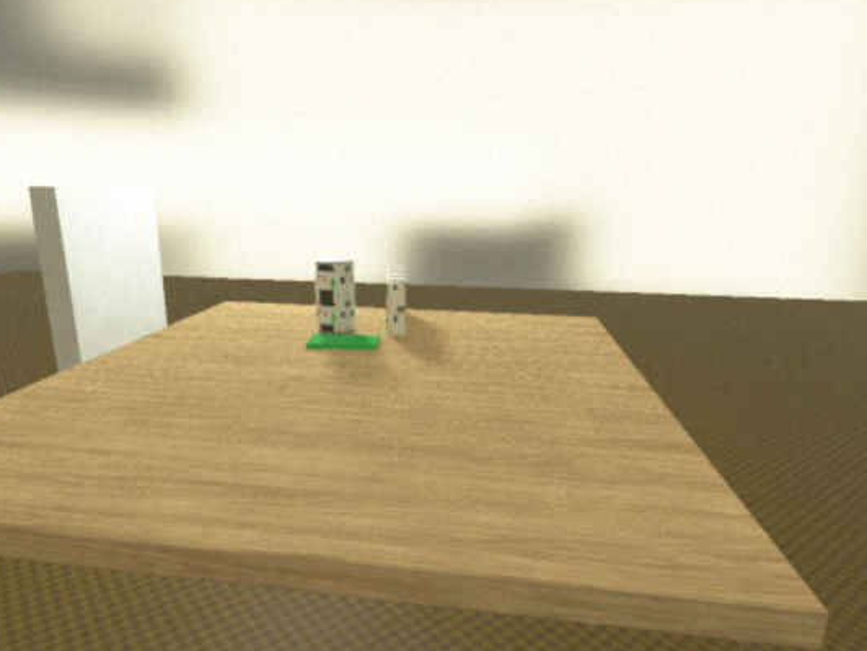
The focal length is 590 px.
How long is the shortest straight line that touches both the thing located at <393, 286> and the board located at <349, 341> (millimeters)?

40mm

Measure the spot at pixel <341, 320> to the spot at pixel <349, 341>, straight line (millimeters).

84mm

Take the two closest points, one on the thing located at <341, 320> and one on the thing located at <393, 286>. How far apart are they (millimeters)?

55mm

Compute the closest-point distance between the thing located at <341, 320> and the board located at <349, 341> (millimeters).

29mm

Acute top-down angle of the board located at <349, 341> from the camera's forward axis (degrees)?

89 degrees

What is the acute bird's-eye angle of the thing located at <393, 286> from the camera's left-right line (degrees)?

86 degrees

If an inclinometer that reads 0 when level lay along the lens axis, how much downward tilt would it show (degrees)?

13 degrees

